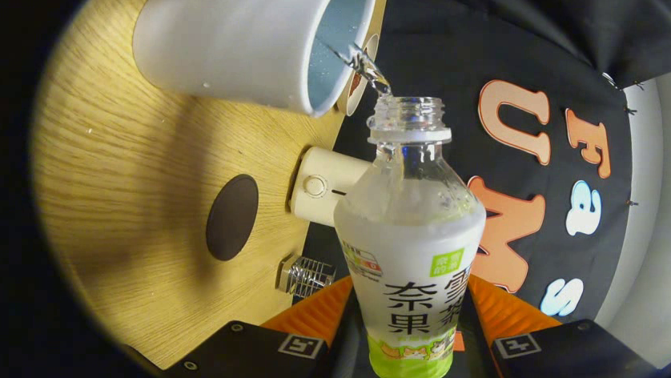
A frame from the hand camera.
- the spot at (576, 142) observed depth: 66.0 cm
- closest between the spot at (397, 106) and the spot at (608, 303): the spot at (397, 106)
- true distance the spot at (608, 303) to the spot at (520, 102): 123.4 cm
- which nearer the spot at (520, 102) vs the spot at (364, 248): the spot at (364, 248)
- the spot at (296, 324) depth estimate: 9.8 cm
